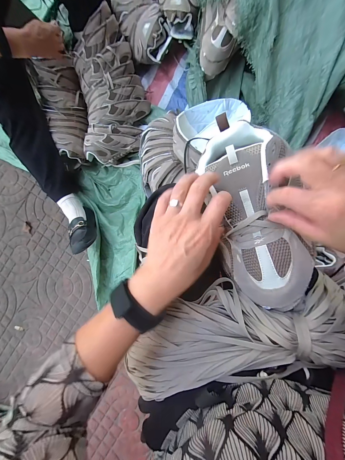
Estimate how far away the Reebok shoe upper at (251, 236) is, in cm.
28.4
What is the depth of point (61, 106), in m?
0.686
